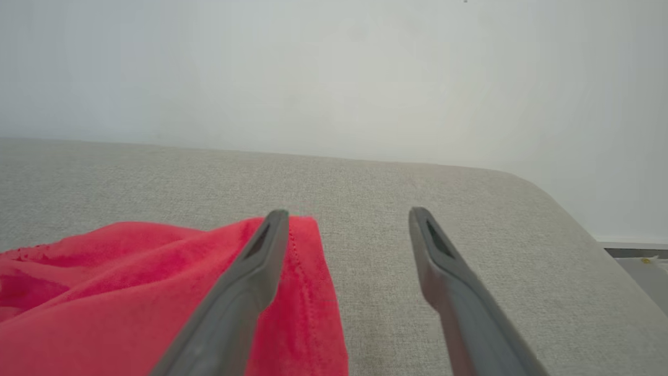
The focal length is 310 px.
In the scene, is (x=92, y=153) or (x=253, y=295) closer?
(x=253, y=295)

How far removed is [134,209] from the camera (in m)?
0.275

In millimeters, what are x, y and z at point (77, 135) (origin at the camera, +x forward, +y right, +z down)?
(562, -460, -94)

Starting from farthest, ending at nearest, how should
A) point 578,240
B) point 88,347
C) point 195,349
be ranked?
point 578,240
point 88,347
point 195,349

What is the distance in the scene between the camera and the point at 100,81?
1.695 ft

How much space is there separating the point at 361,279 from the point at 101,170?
0.975 ft

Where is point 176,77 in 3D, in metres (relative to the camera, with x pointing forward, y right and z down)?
(0.514, -0.255, -0.179)

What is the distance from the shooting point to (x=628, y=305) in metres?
0.231

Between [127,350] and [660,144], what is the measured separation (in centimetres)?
90.8

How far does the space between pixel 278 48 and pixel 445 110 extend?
0.302 m

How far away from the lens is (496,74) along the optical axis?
506 mm

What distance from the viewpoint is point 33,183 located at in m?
0.296

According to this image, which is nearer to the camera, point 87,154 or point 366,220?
point 366,220

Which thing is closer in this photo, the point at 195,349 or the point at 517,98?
the point at 195,349

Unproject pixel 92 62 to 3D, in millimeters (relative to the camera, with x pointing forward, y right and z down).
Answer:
(502, -383, -198)

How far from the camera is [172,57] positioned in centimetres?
49.9

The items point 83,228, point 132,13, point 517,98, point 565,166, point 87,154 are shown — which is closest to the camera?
point 83,228

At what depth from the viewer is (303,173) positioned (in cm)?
36.1

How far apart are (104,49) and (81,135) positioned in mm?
171

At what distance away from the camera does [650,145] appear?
0.563 meters

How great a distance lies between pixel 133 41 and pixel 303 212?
0.421 m

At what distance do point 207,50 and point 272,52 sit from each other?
0.326 ft

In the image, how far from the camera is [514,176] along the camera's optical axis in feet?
1.461
